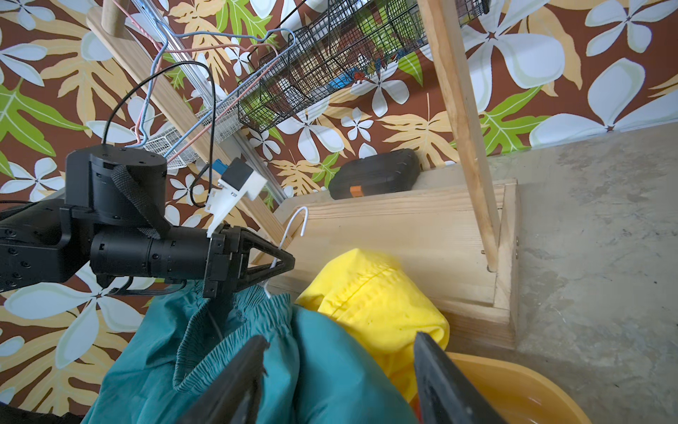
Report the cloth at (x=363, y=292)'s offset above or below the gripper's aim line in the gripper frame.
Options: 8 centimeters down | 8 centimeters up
8 centimeters down
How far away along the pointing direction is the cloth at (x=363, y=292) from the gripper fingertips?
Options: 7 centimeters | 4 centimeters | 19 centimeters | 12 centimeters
12 centimeters
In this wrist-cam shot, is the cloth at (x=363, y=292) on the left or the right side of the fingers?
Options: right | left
right
